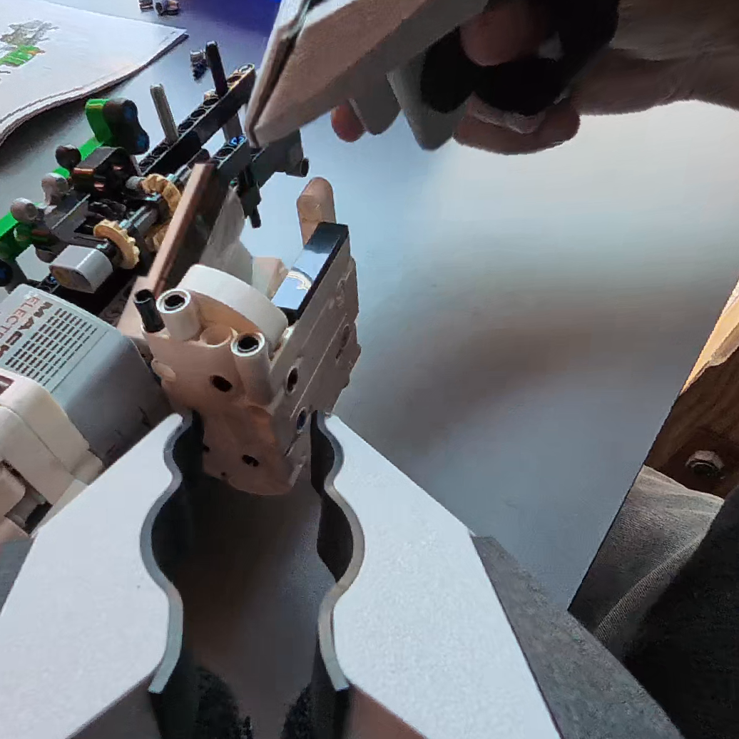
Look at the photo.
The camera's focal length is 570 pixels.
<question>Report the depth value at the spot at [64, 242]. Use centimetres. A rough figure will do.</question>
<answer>15</answer>
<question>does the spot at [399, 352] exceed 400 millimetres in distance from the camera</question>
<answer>No.</answer>
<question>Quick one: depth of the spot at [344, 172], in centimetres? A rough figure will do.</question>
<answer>33</answer>
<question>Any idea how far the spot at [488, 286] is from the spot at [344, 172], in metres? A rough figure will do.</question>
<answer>0.11</answer>
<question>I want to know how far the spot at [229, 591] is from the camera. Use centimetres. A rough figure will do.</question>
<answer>17</answer>
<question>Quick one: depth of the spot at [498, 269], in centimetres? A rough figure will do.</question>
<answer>29</answer>
